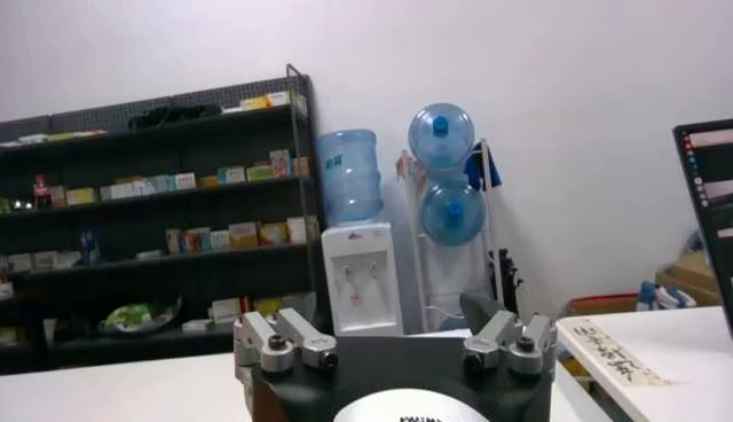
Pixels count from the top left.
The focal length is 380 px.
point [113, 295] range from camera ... 208 centimetres.
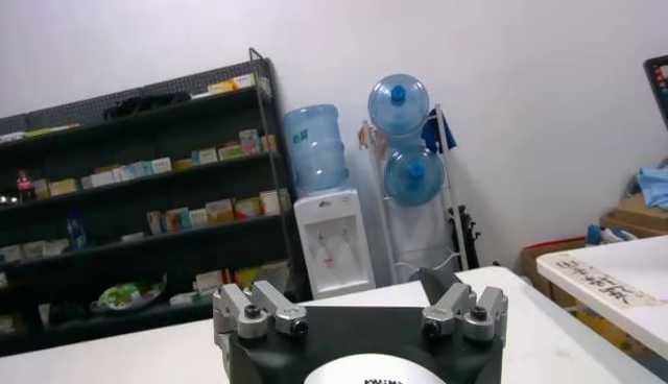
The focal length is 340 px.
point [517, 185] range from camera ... 188 centimetres.
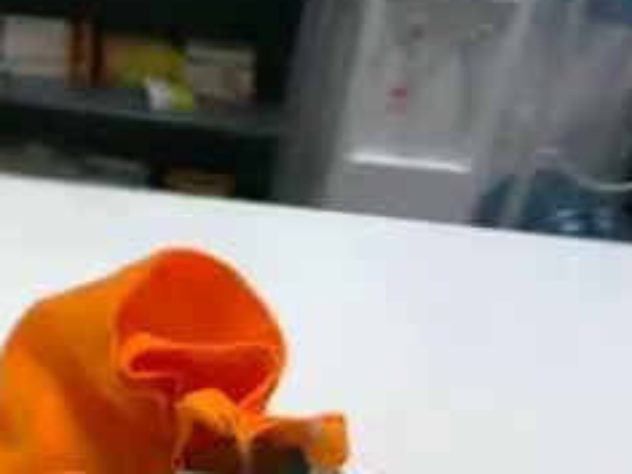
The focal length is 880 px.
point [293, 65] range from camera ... 190 centimetres.
